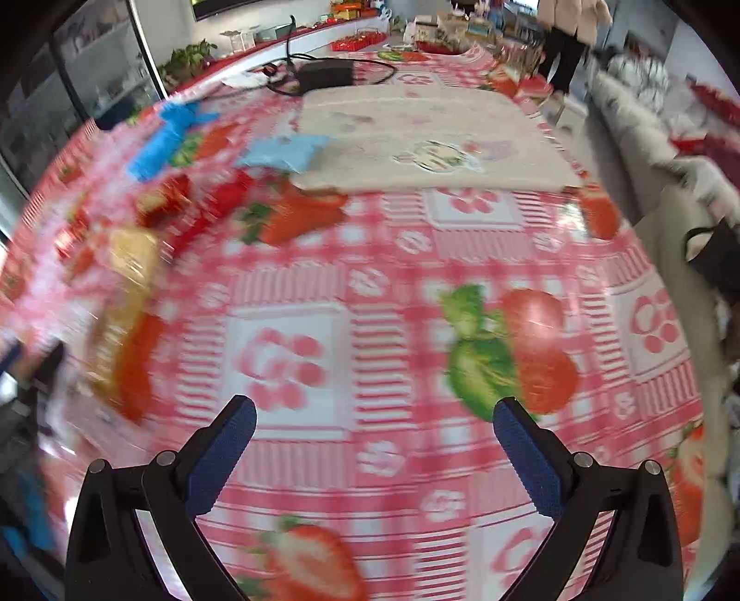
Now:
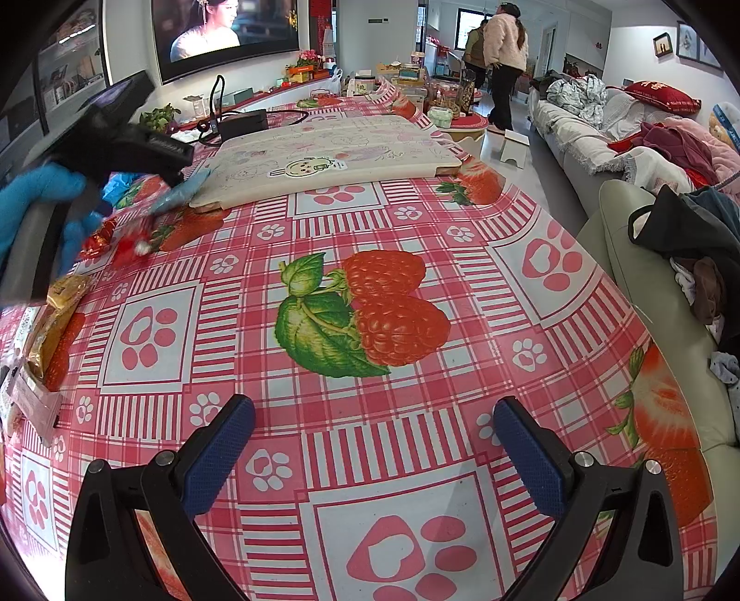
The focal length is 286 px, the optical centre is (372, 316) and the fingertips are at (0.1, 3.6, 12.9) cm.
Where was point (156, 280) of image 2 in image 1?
[271, 289]
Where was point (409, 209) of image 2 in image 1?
[545, 236]
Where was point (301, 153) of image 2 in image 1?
[421, 133]
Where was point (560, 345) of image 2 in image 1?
[644, 400]
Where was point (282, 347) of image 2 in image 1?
[458, 397]
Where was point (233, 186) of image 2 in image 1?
[353, 167]
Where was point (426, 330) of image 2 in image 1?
[565, 383]
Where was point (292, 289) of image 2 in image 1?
[461, 330]
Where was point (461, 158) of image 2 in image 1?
[576, 170]
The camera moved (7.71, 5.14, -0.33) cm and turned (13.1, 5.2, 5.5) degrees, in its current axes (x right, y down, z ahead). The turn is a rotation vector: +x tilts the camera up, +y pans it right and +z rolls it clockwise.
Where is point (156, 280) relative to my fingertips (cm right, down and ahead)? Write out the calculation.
Match in image 1: (271, 289)
Lens distortion: too large to triangulate
Depth: about 15.5 cm
Right of the camera: about -14.9 cm
Down from the camera: about -2.5 cm
From the fingertips = (right, down, depth) - fingertips = (-14.9, -2.5, 15.5) - (0.1, 3.6, 12.9) = (-15.0, -6.1, 2.6) cm
Would closing now pinch that exact spot? no
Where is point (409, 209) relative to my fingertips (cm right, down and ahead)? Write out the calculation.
Match in image 1: (545, 236)
Lens distortion: too large to triangulate
Depth: about 19.7 cm
Right of the camera: about 2.7 cm
Down from the camera: about -7.8 cm
From the fingertips = (right, down, depth) - fingertips = (2.7, -7.8, 19.7) - (0.1, 3.6, 12.9) = (2.6, -11.4, 6.8) cm
Would closing now pinch that exact spot? no
